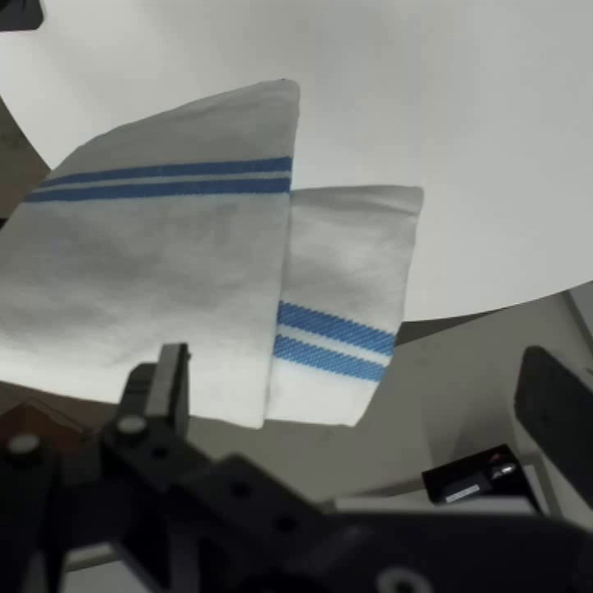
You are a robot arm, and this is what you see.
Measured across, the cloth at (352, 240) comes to 51 millimeters.
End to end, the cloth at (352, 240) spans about 108 millimeters.
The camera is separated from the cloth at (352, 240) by 262 millimeters.
